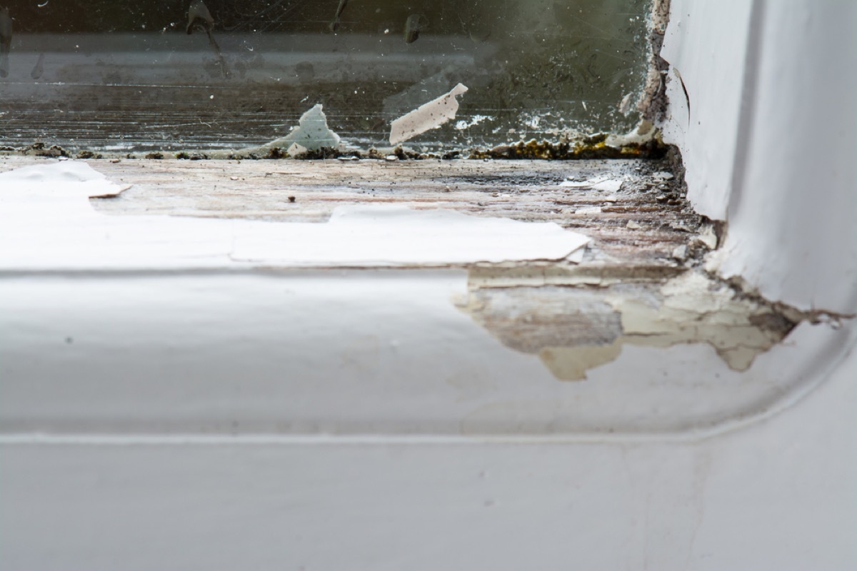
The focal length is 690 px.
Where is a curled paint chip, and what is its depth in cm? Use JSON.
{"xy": [427, 116], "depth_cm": 13.1}
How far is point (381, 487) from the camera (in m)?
0.089
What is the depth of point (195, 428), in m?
0.087
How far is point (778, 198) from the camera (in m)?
0.087
